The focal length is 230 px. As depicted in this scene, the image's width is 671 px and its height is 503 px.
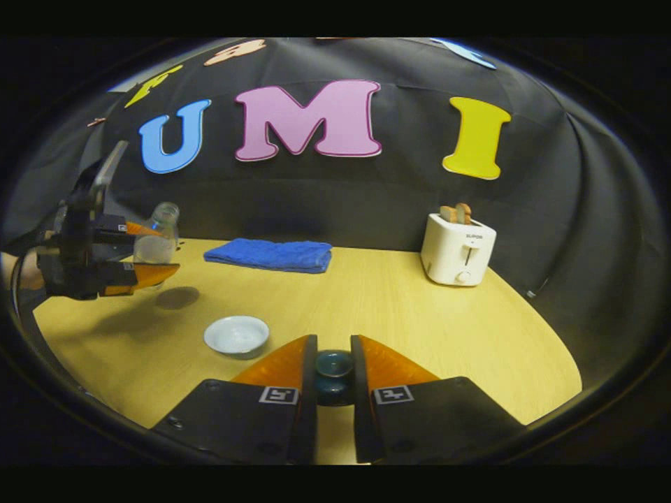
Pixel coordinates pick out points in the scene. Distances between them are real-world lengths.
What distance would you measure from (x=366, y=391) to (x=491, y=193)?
658 mm

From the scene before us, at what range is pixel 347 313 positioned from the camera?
0.364 metres

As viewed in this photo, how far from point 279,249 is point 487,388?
22.85 inches

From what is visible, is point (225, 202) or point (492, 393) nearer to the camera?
point (492, 393)

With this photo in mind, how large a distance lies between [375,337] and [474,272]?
0.279 meters

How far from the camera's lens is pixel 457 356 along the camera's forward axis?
247 mm

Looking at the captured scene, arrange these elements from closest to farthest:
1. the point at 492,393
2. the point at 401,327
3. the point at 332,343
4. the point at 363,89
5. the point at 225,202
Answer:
the point at 492,393 → the point at 332,343 → the point at 401,327 → the point at 363,89 → the point at 225,202

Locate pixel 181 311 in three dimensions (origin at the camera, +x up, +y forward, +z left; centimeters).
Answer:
(-12.3, 32.7, 28.4)

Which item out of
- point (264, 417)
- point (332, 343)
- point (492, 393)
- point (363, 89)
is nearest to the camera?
point (264, 417)

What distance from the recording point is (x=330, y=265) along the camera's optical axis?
1.830 feet

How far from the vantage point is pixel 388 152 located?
504mm

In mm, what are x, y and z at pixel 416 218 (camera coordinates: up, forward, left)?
(106, 591, -226)

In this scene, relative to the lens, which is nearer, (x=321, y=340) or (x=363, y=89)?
(x=321, y=340)

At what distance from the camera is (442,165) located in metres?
0.498

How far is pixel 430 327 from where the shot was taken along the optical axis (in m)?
0.318

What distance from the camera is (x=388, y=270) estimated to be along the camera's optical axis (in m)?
0.530

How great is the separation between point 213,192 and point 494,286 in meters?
0.844

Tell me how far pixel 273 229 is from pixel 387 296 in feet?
1.362

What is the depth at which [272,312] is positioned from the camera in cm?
35.7

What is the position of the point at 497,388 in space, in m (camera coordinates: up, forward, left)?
(-0.195, 0.173, -0.207)

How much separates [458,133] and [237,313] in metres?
0.686

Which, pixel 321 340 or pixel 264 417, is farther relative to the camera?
pixel 321 340

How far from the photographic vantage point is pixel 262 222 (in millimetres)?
648
